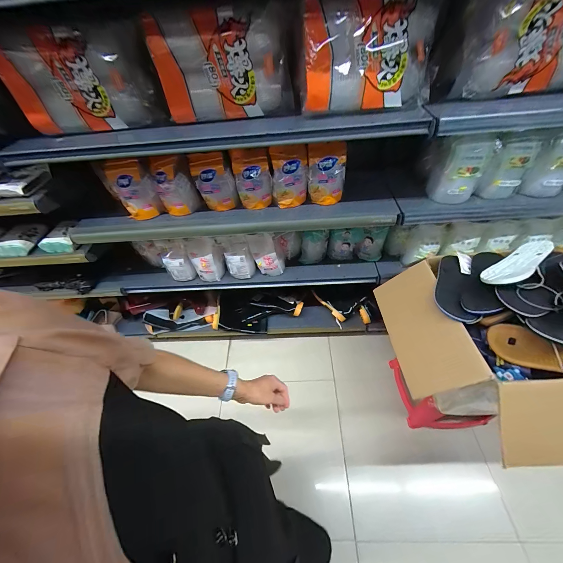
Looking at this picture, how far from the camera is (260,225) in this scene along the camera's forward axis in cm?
87.8

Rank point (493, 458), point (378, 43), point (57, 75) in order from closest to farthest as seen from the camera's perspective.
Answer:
point (378, 43)
point (57, 75)
point (493, 458)

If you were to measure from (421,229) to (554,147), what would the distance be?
41.4cm

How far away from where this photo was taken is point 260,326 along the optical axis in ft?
4.595

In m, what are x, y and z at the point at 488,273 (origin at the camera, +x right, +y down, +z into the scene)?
(0.552, -0.021, 0.660)

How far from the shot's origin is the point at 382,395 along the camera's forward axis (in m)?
1.236

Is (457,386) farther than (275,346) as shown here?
No

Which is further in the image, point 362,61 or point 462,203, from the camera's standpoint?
point 462,203

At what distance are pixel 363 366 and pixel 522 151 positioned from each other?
108.6 cm

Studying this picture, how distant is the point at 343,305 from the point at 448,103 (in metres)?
0.913

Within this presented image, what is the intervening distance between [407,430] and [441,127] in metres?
1.170

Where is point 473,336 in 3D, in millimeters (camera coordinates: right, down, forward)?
(558, 159, 720)

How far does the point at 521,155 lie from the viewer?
2.490 ft

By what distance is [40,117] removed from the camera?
74.7 cm

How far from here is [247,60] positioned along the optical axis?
604mm

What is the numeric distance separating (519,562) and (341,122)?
1592 millimetres

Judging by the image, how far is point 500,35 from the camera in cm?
56.6

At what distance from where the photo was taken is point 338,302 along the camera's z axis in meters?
1.334

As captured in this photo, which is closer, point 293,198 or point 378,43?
point 378,43

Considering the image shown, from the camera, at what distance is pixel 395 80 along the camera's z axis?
0.601 meters

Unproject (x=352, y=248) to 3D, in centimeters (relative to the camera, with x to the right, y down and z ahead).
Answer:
(31.2, -14.5, 109.5)

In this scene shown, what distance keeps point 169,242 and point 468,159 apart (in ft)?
3.680

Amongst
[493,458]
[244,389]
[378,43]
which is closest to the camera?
[244,389]
